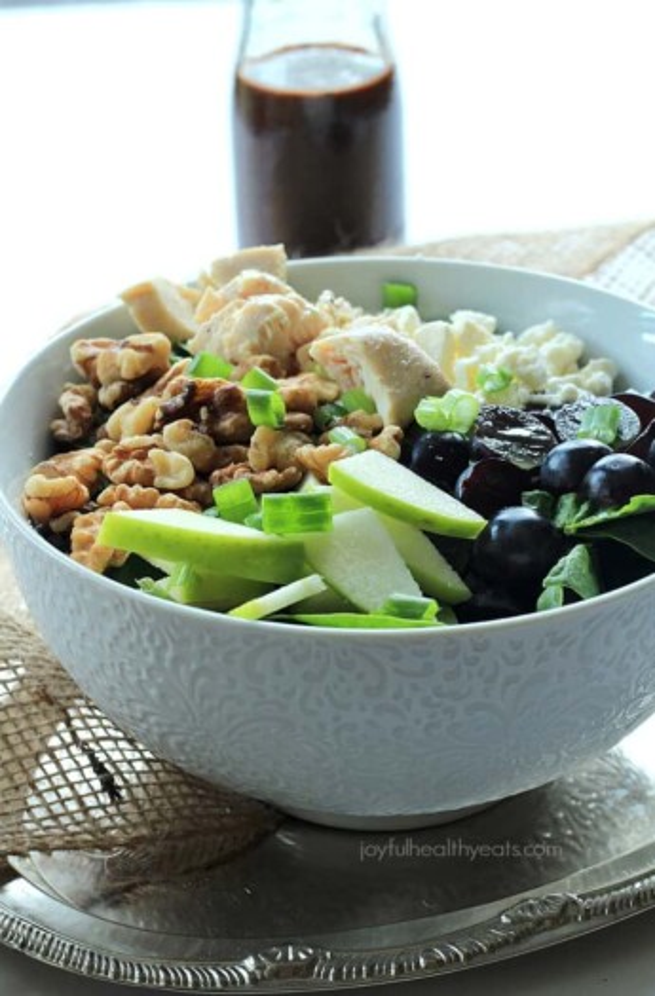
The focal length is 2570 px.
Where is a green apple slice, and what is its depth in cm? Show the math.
Position in the image: (204, 543)
Edge pixels: (103, 524), (302, 562)
Apparent size = sqrt((302 - 103)**2 + (562 - 524)**2) = 203 px
Actual size ~ 4.9 cm
Distance from the camera = focal length * actual size / apparent size = 2570 * 4.9 / 203 = 62.0 cm
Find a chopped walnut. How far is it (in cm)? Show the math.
Position in the image: (141, 498)
Edge pixels: (99, 496), (198, 505)
Apparent size = sqrt((198 - 99)**2 + (505 - 496)**2) = 99 px
Actual size ~ 2.6 cm
Distance from the camera = focal length * actual size / apparent size = 2570 * 2.6 / 99 = 67.5 cm
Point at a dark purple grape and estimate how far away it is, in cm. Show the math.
Position in the image: (517, 547)
Edge pixels: (473, 556), (564, 537)
Apparent size = sqrt((564 - 473)**2 + (556 - 537)**2) = 93 px
Actual size ~ 2.3 cm
Distance from the camera = focal length * actual size / apparent size = 2570 * 2.3 / 93 = 63.6 cm
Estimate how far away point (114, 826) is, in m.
0.66
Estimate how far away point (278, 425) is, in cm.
67.5
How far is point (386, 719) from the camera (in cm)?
60.1
